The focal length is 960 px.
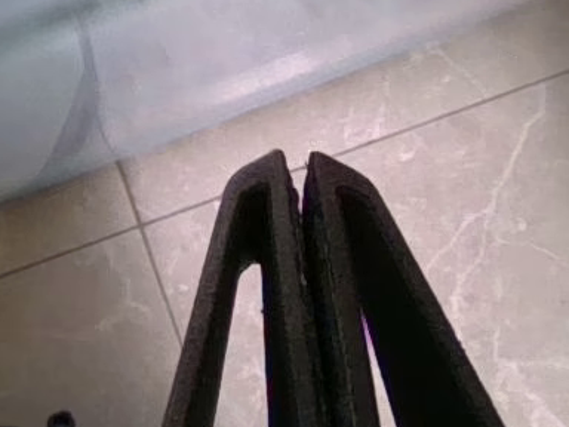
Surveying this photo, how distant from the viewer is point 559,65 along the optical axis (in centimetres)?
104.6

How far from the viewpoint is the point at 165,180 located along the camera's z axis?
40.77 inches

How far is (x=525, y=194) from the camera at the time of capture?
103.3 centimetres

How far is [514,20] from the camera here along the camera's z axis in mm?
1050

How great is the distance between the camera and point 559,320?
1.02 meters

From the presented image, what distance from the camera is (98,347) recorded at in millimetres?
1015

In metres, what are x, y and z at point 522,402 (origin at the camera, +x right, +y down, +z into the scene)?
(0.240, 0.194, 1.008)

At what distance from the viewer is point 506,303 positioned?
1.02 meters

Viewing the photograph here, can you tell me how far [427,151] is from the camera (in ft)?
3.41

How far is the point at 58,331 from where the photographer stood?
3.338ft

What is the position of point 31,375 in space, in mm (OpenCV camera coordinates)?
(-271, 172, 1006)

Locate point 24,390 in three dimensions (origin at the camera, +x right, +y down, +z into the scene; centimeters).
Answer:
(-27.9, 18.7, 100.4)
